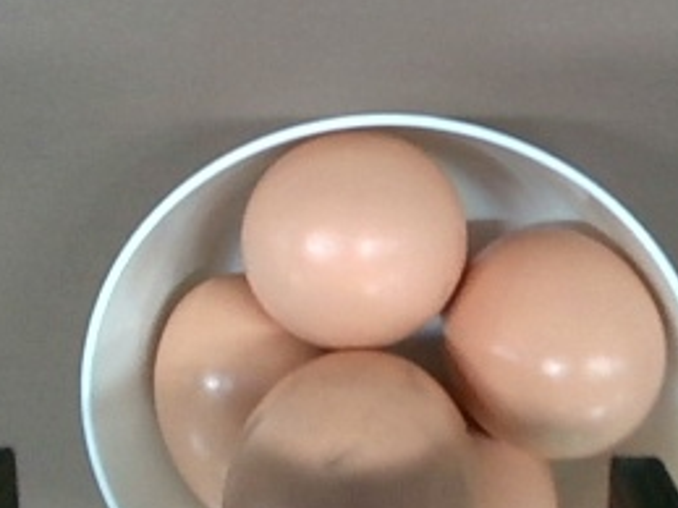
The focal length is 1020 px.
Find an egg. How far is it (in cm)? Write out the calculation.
Position in the image: (354, 236)
Edge pixels: (242, 240), (467, 240)
Span in the image = 467 − 242 = 225 px
Physical span ≈ 4.1 cm
Depth = focal length × physical span / span in the image = 1020 × 4.1 / 225 = 18.6 cm
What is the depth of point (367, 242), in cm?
17.6
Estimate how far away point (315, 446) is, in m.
0.165
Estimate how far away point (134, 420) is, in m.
0.204
